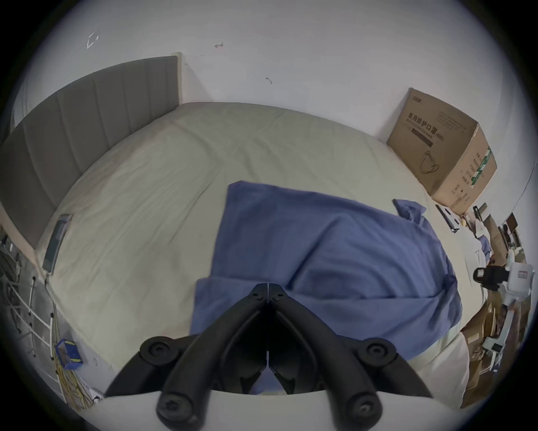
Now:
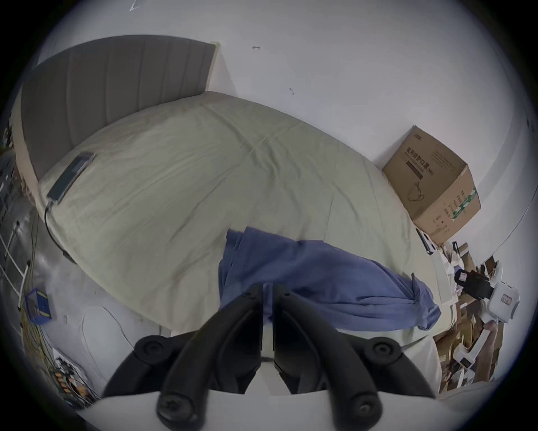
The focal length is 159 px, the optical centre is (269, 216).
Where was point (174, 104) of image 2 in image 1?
[145, 130]
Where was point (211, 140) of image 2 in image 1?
[177, 165]
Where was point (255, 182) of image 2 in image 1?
[227, 208]
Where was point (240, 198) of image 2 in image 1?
[207, 238]
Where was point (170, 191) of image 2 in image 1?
[134, 246]
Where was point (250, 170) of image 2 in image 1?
[221, 193]
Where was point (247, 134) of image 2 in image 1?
[219, 144]
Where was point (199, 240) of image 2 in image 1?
[166, 304]
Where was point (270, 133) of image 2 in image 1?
[248, 134]
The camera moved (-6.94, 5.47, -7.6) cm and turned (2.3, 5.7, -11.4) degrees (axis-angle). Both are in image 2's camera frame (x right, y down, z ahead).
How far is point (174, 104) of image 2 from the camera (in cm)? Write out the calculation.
Same point in image 1: (145, 130)
Lens distortion: too large to triangulate
Depth by eye ≈ 52.7 cm
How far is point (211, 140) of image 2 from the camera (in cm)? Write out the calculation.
Same point in image 1: (177, 165)
Lens distortion: too large to triangulate
Depth by eye ≈ 39.7 cm
